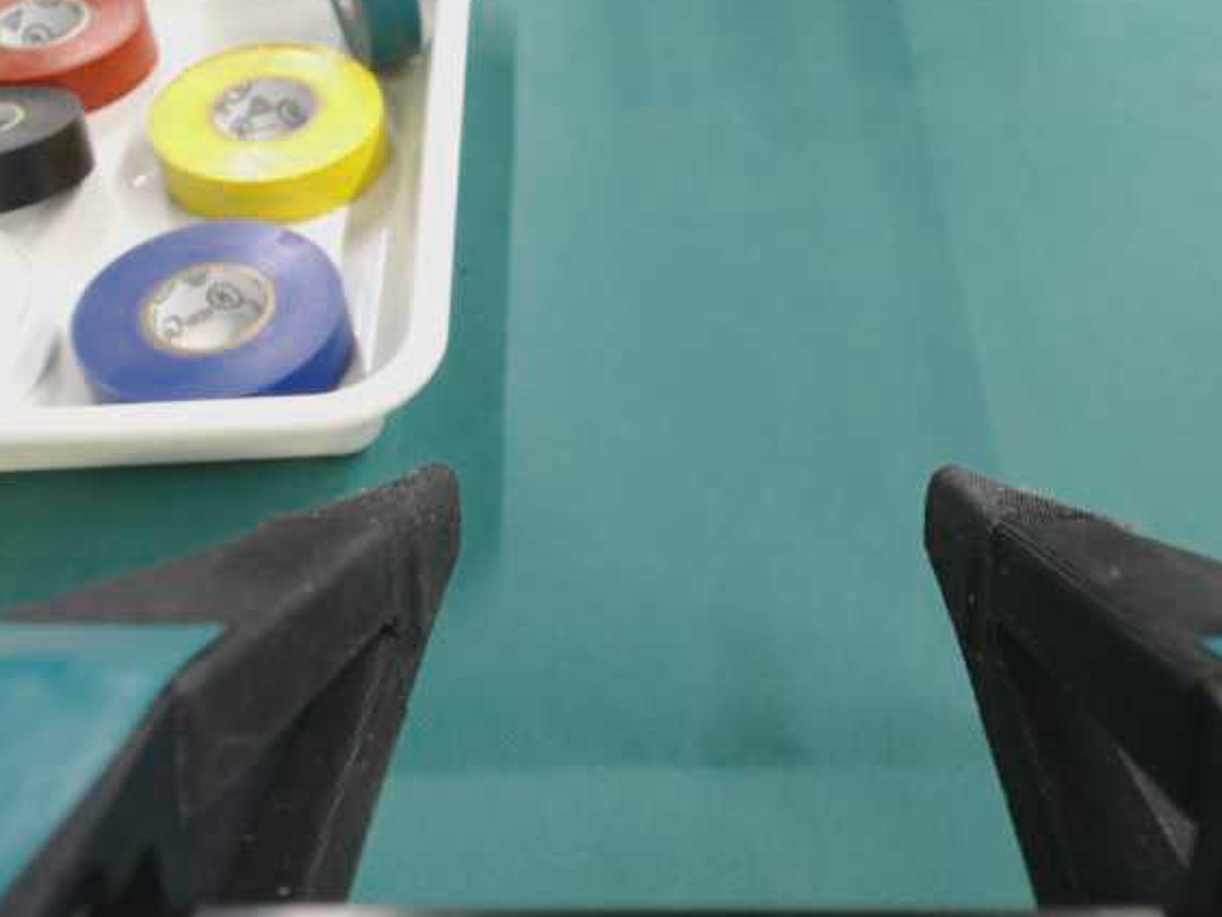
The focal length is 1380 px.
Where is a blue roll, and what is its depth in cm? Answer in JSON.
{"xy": [219, 311], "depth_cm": 41.4}
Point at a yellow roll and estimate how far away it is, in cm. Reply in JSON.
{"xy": [267, 133], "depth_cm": 45.0}
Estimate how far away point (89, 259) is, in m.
0.431
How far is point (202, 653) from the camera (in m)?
0.101
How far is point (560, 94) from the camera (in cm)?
49.1
